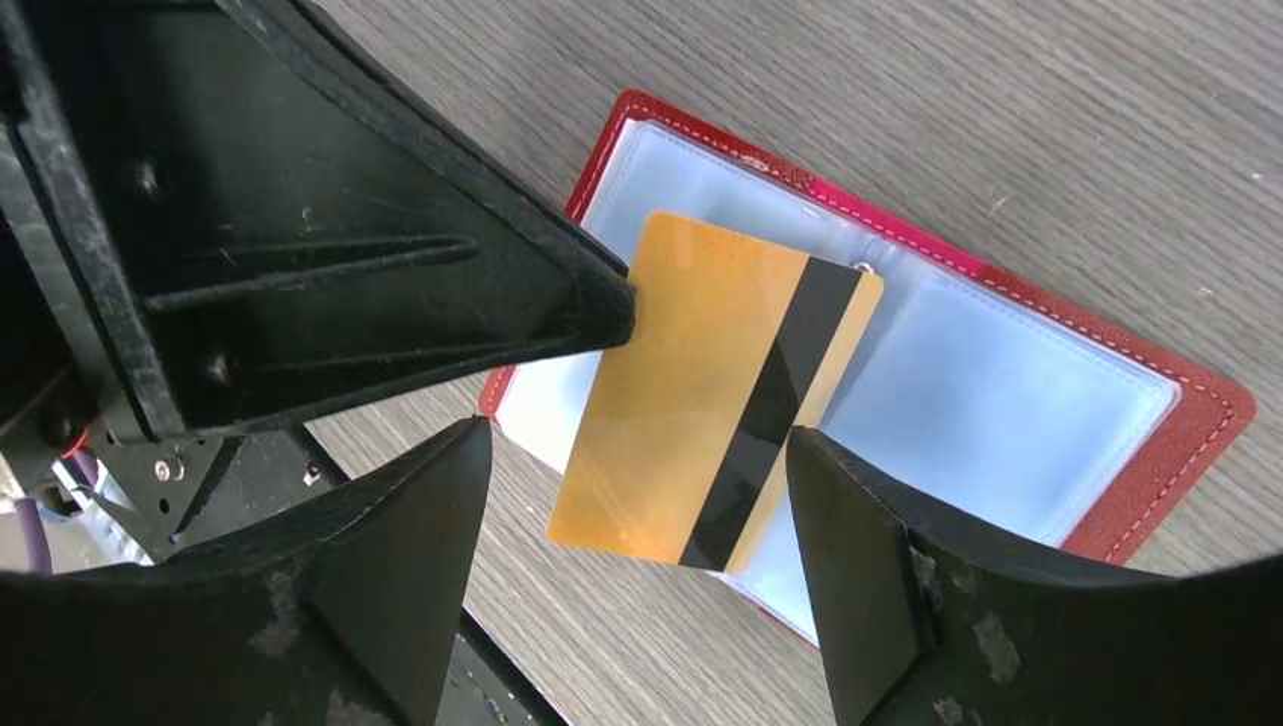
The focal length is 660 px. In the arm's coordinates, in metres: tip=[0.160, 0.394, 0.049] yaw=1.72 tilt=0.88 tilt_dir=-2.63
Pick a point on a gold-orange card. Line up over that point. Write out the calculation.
Gold-orange card: pixel (723, 374)
Spot straight below the gripper: (631, 439)
Gap right in the picture ≈ 0.022 m
Gap up in the picture ≈ 0.016 m
Picture right, in the arm's axes = (cos(yaw), sin(yaw)) = (cos(1.72), sin(1.72)) = (-0.149, 0.989)
Picture up, in the arm's axes = (-sin(yaw), cos(yaw)) = (-0.989, -0.149)
Move = gap right · picture right + gap up · picture up = 0.022 · (-0.149, 0.989) + 0.016 · (-0.989, -0.149) = (-0.019, 0.019) m
New position = tip + move = (0.160, 0.394) + (-0.019, 0.019) = (0.141, 0.413) m
Length of the move = √((-0.019)² + 0.019²) = 0.027 m
Lined up before moving (within 0.02 m)? 0.027 ≥ 0.02, so no
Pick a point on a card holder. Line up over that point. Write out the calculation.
Card holder: pixel (1008, 401)
Spot straight below the gripper: (631, 439)
Gap right in the picture ≈ 0.078 m
Gap up in the picture ≈ 0.009 m
Picture right, in the arm's axes = (cos(yaw), sin(yaw)) = (cos(1.72), sin(1.72)) = (-0.149, 0.989)
Picture up, in the arm's axes = (-sin(yaw), cos(yaw)) = (-0.989, -0.149)
Move = gap right · picture right + gap up · picture up = 0.078 · (-0.149, 0.989) + 0.009 · (-0.989, -0.149) = (-0.021, 0.076) m
New position = tip + move = (0.160, 0.394) + (-0.021, 0.076) = (0.139, 0.470) m
Length of the move = √((-0.021)² + 0.076²) = 0.079 m
Lined up before moving (within 0.02 m)? 0.079 ≥ 0.02, so no
